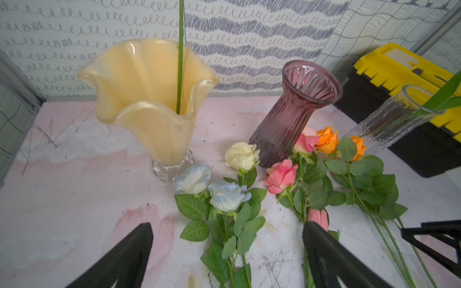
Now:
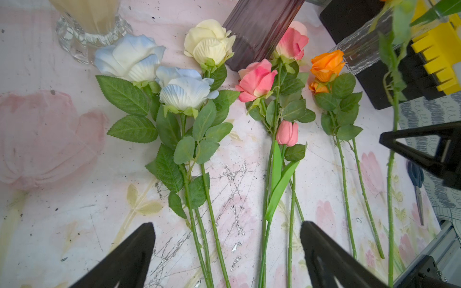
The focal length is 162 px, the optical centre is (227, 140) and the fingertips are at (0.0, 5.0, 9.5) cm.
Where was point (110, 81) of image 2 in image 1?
[181, 197]
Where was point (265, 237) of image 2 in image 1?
out of view
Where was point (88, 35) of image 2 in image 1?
[169, 166]
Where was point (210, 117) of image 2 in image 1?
[246, 215]
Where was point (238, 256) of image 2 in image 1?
out of view
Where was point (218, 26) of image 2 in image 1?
[246, 145]
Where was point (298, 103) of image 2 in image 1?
[321, 192]
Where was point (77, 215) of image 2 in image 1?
out of view
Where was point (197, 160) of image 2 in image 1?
[239, 251]
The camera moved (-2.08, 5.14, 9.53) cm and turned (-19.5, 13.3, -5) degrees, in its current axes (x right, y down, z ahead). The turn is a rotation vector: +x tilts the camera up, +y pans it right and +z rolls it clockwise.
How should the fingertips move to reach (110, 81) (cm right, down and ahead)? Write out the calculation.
In image 1: (181, 197)
Lens distortion: small, but non-square pixels can throw off triangulation
Estimated depth: about 18.8 cm
Right of the camera: about -13.6 cm
Down from the camera: about -6.5 cm
Offset = (right, down, depth) - fingertips = (-13.6, -6.5, 18.8) - (0.0, 5.0, 9.5) = (-13.6, -11.5, 9.3) cm
Between the fingers? no
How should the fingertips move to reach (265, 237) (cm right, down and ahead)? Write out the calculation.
In image 1: out of view, so can't triangulate
Estimated depth: about 25.0 cm
Right of the camera: about 5.8 cm
Down from the camera: about 14.0 cm
Offset = (right, down, depth) - fingertips = (5.8, 14.0, 25.0) - (0.0, 5.0, 9.5) = (5.8, 9.0, 15.5) cm
Between the fingers? no
